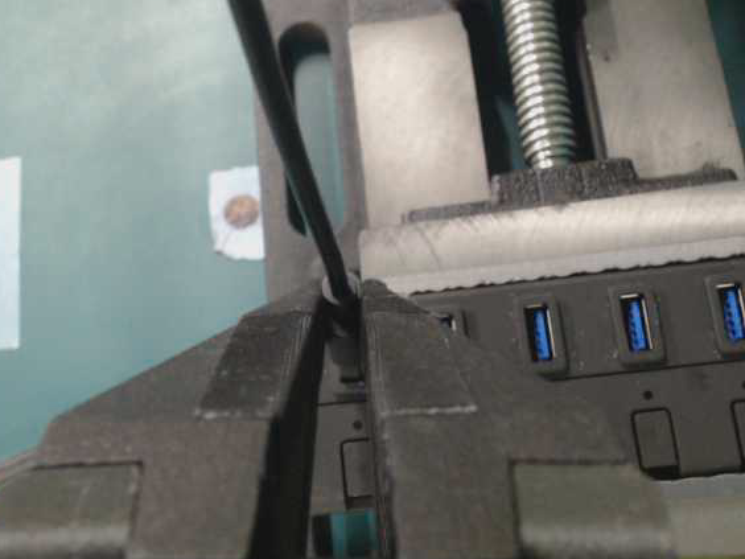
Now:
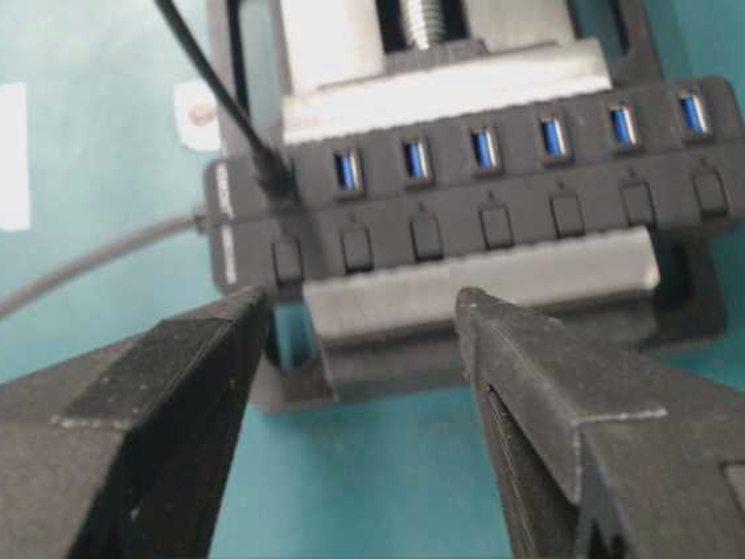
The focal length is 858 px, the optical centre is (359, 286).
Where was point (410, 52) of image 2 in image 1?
[529, 171]
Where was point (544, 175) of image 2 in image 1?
[721, 367]
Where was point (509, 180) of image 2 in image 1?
[671, 371]
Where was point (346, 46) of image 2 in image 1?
[437, 147]
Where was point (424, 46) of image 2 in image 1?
[548, 164]
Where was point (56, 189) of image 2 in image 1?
[53, 298]
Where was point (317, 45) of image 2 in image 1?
[399, 143]
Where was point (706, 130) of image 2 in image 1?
out of view
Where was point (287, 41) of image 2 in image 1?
[359, 135]
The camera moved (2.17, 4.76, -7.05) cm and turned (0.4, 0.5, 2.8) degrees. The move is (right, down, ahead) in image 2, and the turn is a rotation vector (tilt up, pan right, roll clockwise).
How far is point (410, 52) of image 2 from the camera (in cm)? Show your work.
In image 1: (529, 171)
Lens distortion: small
Without the rotation = (529, 171) rotated by (-0.4, -0.5, -2.8) degrees = (515, 169)
Parallax in y = 169 − 52 = 117 px
Pixels from centre = 169 − 286 = -117 px
Depth = (focal length × move down − pixels from centre × move ahead) ÷ parallax = (858 × 4.76 − (-117) × (-7.05)) ÷ 117 = (4084.08 − 824.85) ÷ 117 = 3259.23 ÷ 117 = 27.9 cm
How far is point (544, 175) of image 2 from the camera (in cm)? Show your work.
In image 1: (721, 367)
Lens distortion: small
Without the rotation = (721, 367) rotated by (-0.4, -0.5, -2.8) degrees = (716, 355)
Parallax in y = 355 − 175 = 180 px
Pixels from centre = 355 − 286 = 69 px
Depth = (focal length × move down − pixels from centre × move ahead) ÷ parallax = (858 × 4.76 − 69 × (-7.05)) ÷ 180 = (4084.08 − (-486.45)) ÷ 180 = 4570.53 ÷ 180 = 25.4 cm
